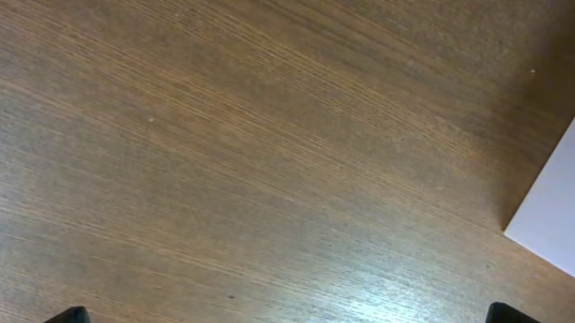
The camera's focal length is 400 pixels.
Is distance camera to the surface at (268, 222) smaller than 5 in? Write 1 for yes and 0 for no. 0
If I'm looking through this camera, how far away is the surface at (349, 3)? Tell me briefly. Looks like 10.4 in.
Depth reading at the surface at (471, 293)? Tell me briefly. Approximately 13.4 in.
